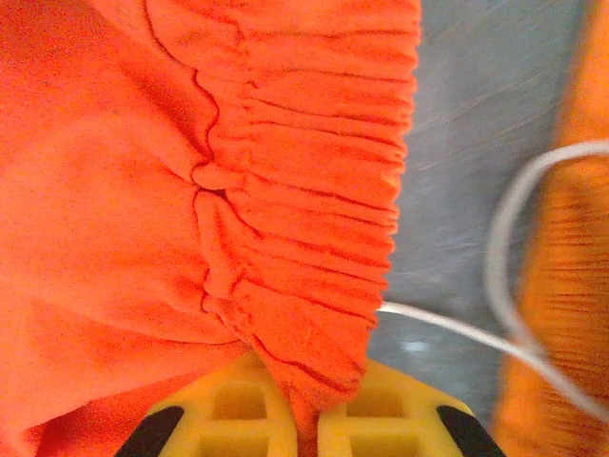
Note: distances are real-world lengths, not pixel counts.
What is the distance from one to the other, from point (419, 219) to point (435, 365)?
0.240ft

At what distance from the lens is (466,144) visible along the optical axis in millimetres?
158

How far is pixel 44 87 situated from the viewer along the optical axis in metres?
0.135

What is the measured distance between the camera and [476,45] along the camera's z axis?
150mm

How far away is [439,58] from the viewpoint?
0.151 m

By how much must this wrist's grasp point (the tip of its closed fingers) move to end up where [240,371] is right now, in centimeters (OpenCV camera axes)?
(-1.4, -0.5, -1.7)

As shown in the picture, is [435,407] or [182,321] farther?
[182,321]

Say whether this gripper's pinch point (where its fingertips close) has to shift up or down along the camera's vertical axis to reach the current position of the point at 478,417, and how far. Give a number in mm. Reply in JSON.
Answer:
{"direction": "down", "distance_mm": 62}

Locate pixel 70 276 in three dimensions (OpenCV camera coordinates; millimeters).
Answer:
(-86, 19, 134)

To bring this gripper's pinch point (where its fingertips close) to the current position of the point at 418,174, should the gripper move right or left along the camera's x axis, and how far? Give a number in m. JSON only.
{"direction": "right", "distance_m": 0.047}

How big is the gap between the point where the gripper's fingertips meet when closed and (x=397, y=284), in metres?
0.088

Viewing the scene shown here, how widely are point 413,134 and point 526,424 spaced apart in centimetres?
14.2

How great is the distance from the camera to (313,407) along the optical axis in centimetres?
6.5

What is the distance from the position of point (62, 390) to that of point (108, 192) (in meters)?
0.076

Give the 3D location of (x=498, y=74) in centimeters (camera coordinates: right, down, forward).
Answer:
(7.8, -6.2, 15.2)

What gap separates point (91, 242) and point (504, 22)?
182 mm

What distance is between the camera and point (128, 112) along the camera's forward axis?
0.439ft

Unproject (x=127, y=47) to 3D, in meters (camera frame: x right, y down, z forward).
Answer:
(-0.066, -0.065, 0.135)

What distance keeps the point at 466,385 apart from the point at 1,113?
0.751 feet

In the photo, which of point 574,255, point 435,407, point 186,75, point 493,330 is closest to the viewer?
point 435,407

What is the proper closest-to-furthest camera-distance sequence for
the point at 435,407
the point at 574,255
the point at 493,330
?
the point at 435,407 → the point at 574,255 → the point at 493,330

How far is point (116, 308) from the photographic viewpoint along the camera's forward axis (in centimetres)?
13.4

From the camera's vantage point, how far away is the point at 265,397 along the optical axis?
70mm

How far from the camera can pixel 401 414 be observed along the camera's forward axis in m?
0.066

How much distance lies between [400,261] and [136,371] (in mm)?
117

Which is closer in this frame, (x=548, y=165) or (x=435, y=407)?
(x=435, y=407)
